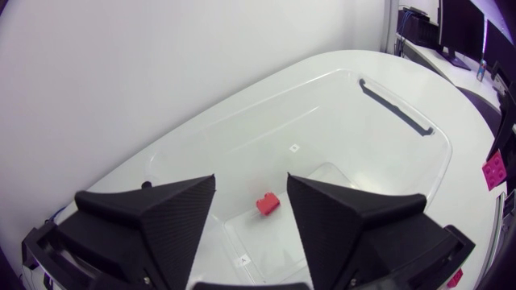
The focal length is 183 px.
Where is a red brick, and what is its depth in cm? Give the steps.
Pixel: (268, 204)
Endpoints: (259, 210), (275, 196)
Apparent size = √((275 − 259)² + (210 − 196)²) = 21 px
Physical size ≈ 3.1 cm
Distance from the camera = focal length × physical size ÷ apparent size = 183 × 3.1 ÷ 21 = 27.0 cm
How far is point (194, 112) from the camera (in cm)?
49.9
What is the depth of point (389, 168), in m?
0.278
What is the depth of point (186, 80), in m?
0.437
